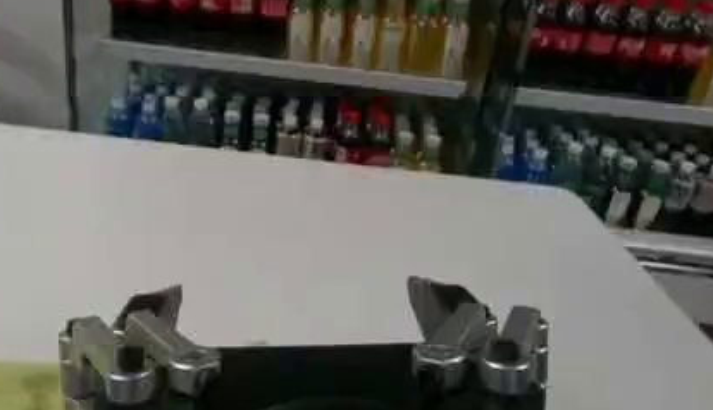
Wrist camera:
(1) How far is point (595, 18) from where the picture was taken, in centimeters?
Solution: Point (595, 18) sits about 134.9 centimeters away.
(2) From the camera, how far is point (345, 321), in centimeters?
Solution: It's roughly 42.6 centimeters from the lens.
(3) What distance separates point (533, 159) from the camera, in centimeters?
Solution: 147.1 centimeters, roughly.
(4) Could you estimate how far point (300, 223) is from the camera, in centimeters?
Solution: Approximately 54.1 centimeters.
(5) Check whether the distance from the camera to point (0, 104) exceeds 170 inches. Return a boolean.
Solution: False
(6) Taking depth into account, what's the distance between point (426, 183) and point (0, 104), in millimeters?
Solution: It's about 1916 millimeters.
